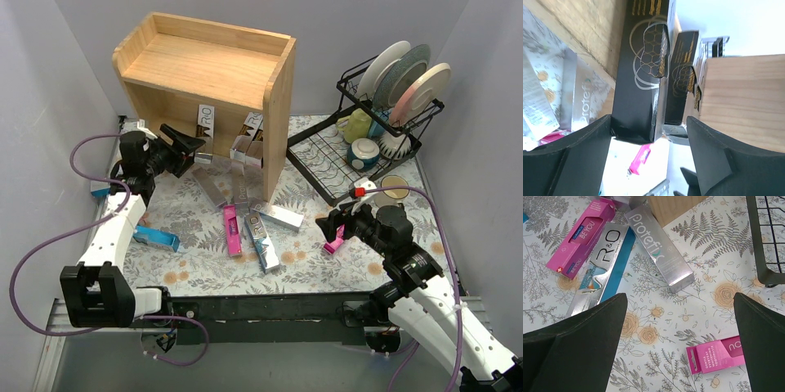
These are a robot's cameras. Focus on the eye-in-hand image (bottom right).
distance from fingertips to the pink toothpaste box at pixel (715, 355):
0.16 metres
